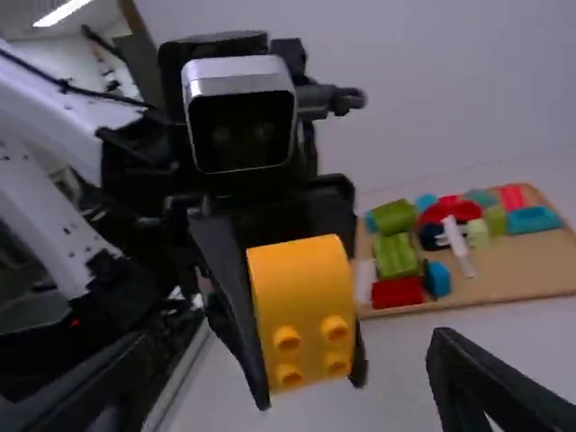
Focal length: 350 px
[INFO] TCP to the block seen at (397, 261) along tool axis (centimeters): 36.4
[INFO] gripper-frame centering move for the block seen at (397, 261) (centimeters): 15.4 to the right, 20.4 down
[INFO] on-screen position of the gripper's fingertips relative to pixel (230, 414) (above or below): above
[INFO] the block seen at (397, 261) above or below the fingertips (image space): above
